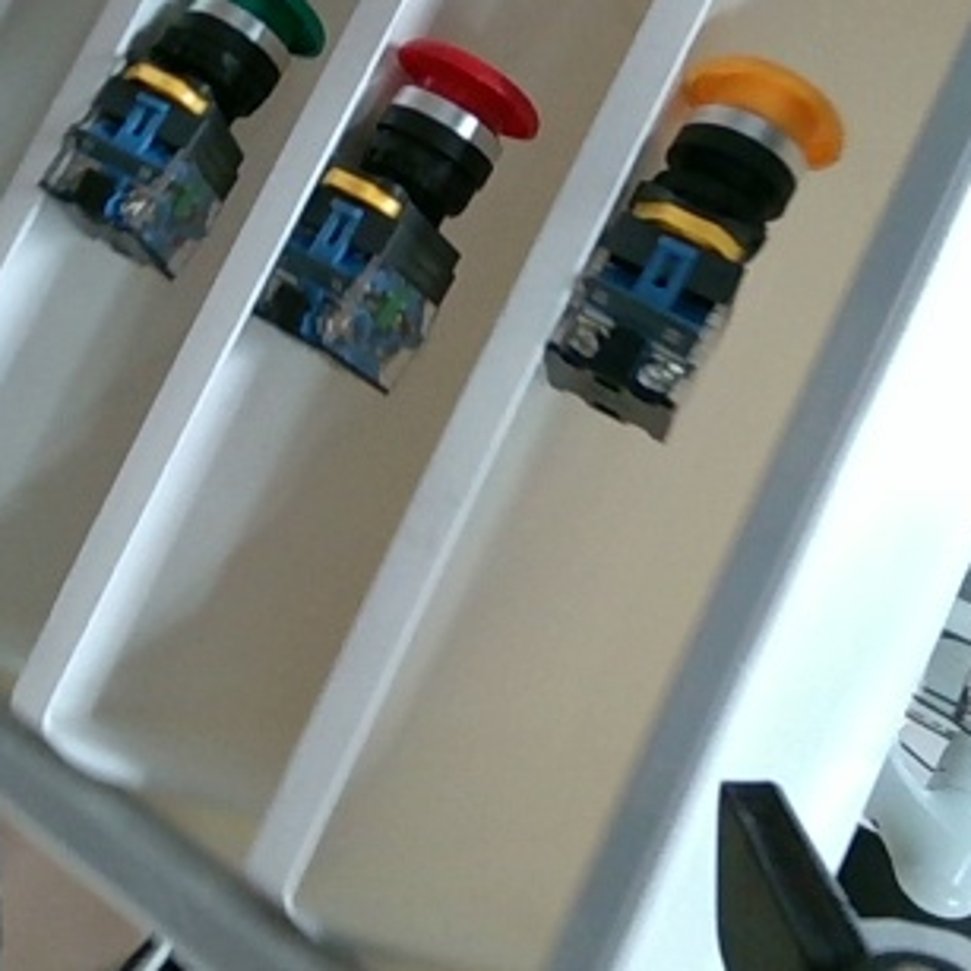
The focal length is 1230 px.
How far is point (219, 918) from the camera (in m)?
0.236
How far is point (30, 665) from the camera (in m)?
0.268
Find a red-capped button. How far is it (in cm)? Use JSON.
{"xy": [441, 68], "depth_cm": 27.7}
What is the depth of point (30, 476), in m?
0.326
